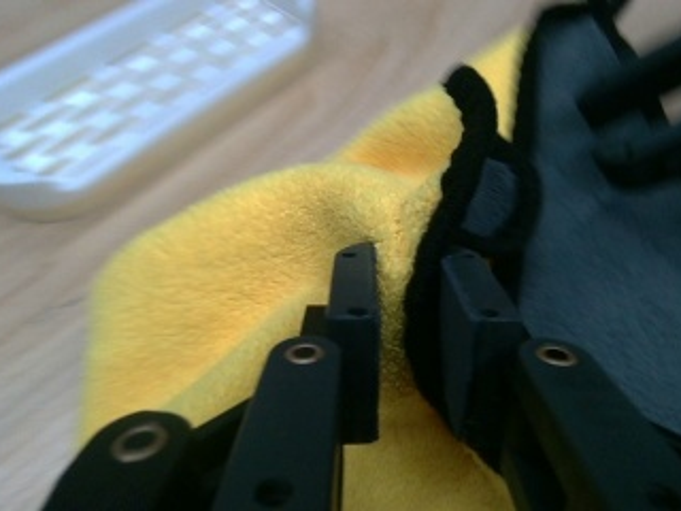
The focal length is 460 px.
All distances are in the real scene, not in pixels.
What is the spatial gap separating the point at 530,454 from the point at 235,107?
0.190 m

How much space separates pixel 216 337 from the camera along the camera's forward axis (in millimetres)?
141

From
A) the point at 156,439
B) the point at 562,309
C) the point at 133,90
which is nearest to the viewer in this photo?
the point at 156,439

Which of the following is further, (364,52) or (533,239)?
(364,52)

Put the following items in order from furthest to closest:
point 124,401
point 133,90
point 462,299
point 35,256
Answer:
point 133,90
point 35,256
point 124,401
point 462,299

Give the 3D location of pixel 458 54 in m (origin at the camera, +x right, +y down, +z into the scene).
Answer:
(0.058, -0.099, 0.225)

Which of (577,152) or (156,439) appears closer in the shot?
(156,439)

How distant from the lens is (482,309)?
77 mm

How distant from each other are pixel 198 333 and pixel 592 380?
110 millimetres

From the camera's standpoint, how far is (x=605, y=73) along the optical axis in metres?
0.173

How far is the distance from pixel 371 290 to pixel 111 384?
0.297 ft

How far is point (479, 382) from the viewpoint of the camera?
76 millimetres

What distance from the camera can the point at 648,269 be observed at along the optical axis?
0.162 m

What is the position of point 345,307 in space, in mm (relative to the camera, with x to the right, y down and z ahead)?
(1, 9, 80)

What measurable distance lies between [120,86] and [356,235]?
0.149 meters

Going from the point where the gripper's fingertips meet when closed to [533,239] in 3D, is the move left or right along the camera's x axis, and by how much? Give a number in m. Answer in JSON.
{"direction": "right", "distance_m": 0.057}

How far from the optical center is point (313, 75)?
0.731 ft

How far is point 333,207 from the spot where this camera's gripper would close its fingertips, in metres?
0.036

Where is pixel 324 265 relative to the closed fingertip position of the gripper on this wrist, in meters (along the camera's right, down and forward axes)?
(-0.019, -0.005, 0.029)

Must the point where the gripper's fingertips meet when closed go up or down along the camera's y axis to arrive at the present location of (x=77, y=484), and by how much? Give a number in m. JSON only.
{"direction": "down", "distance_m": 0.017}

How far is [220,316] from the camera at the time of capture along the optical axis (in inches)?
5.62

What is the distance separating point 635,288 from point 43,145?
23.7cm

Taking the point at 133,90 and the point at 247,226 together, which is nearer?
the point at 247,226

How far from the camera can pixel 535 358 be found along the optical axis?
0.222 feet

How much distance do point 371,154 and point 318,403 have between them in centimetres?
12.5

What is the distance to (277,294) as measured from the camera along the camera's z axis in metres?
0.144

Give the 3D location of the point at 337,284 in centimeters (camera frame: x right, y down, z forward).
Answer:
(0.0, 0.5, 8.8)
